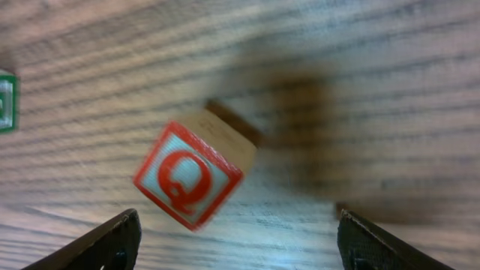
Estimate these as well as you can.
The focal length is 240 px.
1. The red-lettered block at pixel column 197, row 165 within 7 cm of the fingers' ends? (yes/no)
yes
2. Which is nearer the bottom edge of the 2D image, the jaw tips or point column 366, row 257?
point column 366, row 257
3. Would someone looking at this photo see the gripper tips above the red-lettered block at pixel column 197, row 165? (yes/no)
no
